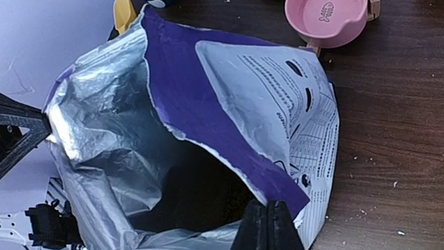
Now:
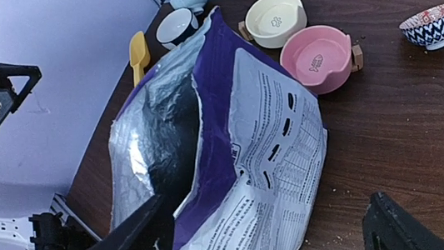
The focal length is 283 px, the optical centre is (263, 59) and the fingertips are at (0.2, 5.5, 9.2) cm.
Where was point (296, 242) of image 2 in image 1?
[319, 224]
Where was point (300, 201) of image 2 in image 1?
[318, 176]
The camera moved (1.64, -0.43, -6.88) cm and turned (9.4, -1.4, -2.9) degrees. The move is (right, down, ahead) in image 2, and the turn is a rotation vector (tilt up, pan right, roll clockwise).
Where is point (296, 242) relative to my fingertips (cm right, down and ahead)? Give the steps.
In image 1: (319, 224)
Lens distortion: too large to triangulate
Depth by eye ~ 29.6 cm
Right of the camera ~ 4.0 cm
Down from the camera ~ 22.5 cm
From the fingertips = (right, down, depth) - fingertips = (4.0, 22.5, 29.6) - (0.2, 5.5, 9.2) = (3.8, 17.0, 20.4) cm
Between the fingers? no
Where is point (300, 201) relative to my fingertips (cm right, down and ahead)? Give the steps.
In image 1: (318, 176)
Lens distortion: too large to triangulate
Depth by eye ~ 30.1 cm
Right of the camera ~ 4.3 cm
Down from the camera ~ 16.5 cm
From the fingertips = (right, down, depth) - fingertips = (4.3, 16.5, 30.1) - (0.2, 5.5, 9.2) = (4.1, 11.0, 20.9) cm
Between the fingers? no
